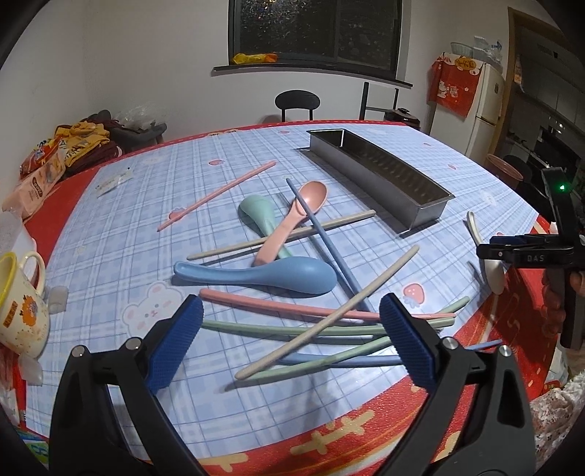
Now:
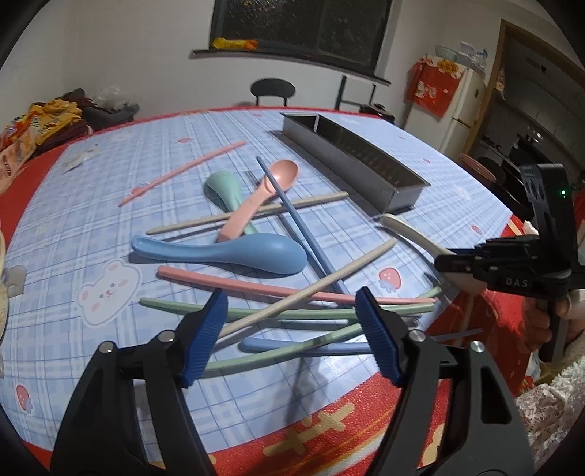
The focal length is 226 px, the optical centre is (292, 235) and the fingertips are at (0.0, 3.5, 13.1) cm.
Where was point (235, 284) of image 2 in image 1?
[271, 305]
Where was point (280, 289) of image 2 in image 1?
[313, 309]
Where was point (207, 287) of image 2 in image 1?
[245, 307]
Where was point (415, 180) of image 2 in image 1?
[440, 193]
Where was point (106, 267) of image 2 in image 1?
[150, 289]
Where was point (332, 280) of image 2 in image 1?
[359, 299]
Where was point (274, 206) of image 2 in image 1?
[306, 229]
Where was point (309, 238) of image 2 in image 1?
[337, 259]
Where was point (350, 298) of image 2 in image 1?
[375, 315]
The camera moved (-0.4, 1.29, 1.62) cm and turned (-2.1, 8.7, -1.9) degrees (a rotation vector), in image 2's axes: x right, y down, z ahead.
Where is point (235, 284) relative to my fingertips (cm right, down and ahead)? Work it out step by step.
Same point in image 1: (271, 305)
Lens distortion: small
Without the rotation = (271, 305) rotated by (2.1, -8.7, 1.9) degrees = (234, 296)
Parallax in y = 296 - 284 = 12 px
Pixels from centre = 296 - 235 = 61 px
Depth = (focal length * move down - pixels from centre * move ahead) / parallax = (226 * 1.29 - 61 * 1.62) / 12 = (291.54 - 98.82) / 12 = 192.72 / 12 = 16.1 cm
Right of the camera: about -4.2 cm
Down from the camera: about 3.7 cm
From the fingertips = (right, down, depth) - fingertips = (-4.2, 3.7, 16.1) - (0.0, 3.5, 13.1) = (-4.2, 0.2, 3.0) cm
If I closed now, would that point be between the fingertips? no
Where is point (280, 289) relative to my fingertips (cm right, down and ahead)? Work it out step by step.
Same point in image 1: (313, 309)
Lens distortion: too large to triangulate
Depth by eye: about 15.5 cm
Right of the camera = (x - centre x) * depth / focal length = (280 - 292) * 15.5 / 226 = -0.8 cm
Down from the camera = (y - centre y) * depth / focal length = (289 - 235) * 15.5 / 226 = 3.7 cm
From the fingertips = (right, down, depth) - fingertips = (-0.8, 3.7, 15.5) - (0.0, 3.5, 13.1) = (-0.8, 0.2, 2.4) cm
If I closed now, would that point be between the fingertips? no
